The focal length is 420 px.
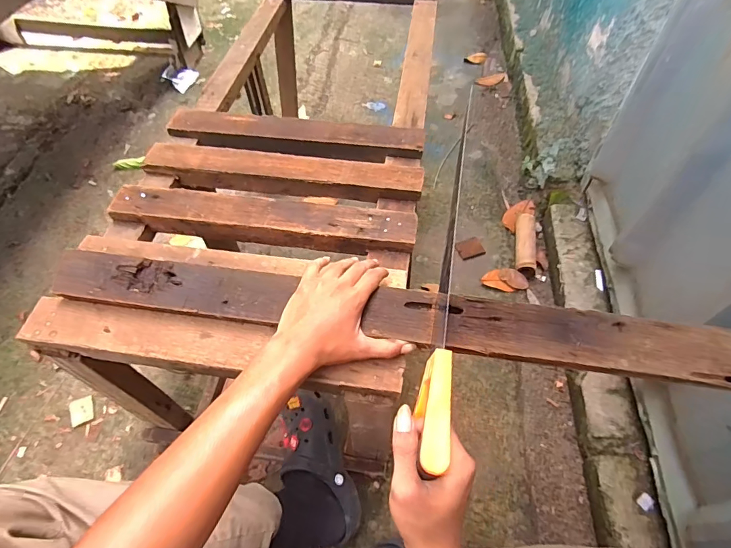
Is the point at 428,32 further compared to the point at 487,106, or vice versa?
the point at 487,106

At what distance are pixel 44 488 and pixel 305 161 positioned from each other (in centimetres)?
54.2

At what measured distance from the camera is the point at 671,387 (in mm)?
712

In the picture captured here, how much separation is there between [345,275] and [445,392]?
0.177 metres

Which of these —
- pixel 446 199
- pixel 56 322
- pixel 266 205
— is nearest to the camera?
pixel 56 322

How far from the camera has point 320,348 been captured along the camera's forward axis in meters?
0.426

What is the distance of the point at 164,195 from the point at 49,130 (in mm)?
1145

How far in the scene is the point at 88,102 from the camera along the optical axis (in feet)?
4.875

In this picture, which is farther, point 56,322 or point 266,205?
point 266,205

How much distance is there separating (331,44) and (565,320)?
1.717 m

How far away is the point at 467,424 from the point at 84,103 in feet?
5.452

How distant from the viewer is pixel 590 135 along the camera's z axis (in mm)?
1088

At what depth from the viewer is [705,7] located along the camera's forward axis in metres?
0.689

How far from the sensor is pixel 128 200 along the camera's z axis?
0.622m

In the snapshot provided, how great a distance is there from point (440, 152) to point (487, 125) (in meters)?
0.247

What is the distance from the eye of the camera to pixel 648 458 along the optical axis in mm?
753

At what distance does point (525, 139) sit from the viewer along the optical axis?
4.420 ft

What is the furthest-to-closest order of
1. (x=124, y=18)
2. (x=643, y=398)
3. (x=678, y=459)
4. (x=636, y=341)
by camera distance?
(x=124, y=18) → (x=643, y=398) → (x=678, y=459) → (x=636, y=341)

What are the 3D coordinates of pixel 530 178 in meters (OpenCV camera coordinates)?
(0.485, -0.282, 1.246)

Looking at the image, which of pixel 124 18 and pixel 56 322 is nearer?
pixel 56 322

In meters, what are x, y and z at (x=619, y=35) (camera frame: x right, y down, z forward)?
(0.580, -0.545, 0.972)

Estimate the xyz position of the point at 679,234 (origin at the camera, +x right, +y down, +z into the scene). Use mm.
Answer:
(510, -64, 696)

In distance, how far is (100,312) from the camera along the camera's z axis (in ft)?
1.663
